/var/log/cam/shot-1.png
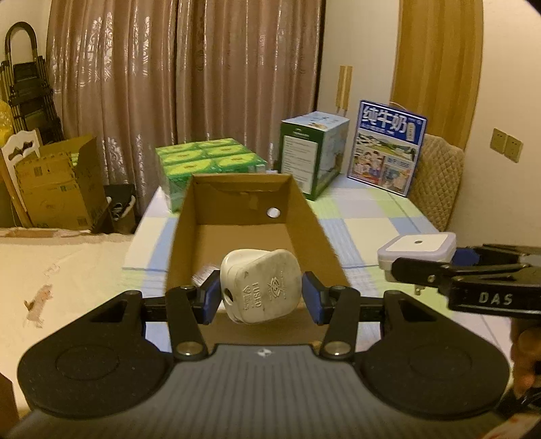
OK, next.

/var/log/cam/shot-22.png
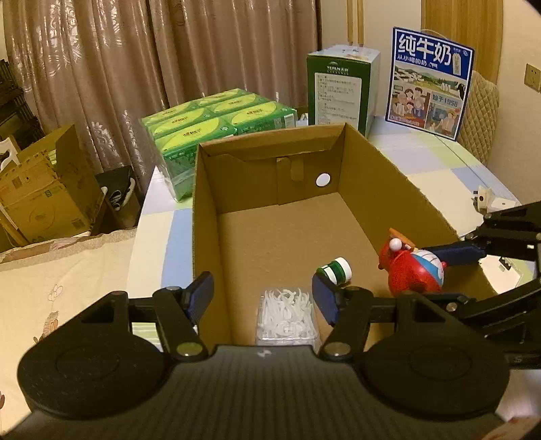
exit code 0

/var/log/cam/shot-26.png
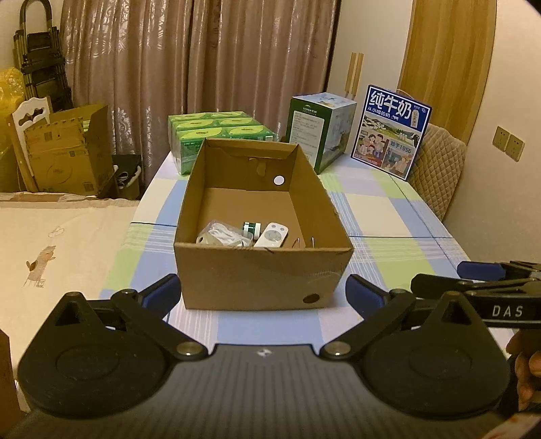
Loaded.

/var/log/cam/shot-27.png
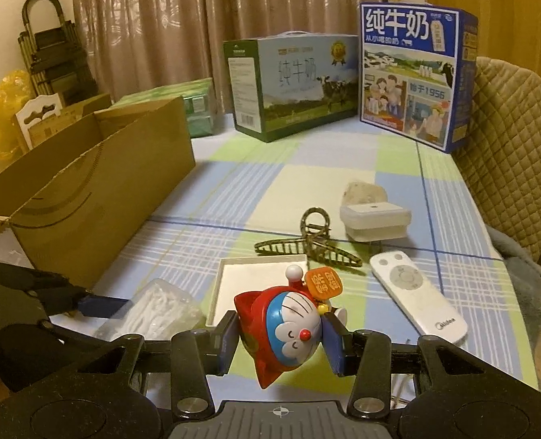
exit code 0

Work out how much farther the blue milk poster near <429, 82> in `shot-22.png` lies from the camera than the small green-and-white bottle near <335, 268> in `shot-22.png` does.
Roughly 208 millimeters.
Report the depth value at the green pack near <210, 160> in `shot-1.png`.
The camera is 644 millimeters from the green pack near <210, 160> in `shot-1.png`.
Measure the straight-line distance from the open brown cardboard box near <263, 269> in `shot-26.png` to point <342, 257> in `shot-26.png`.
97 millimeters
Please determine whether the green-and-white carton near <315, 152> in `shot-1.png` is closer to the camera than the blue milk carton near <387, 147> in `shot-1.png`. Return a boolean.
True
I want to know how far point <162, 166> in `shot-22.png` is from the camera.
Close to 418 millimeters.
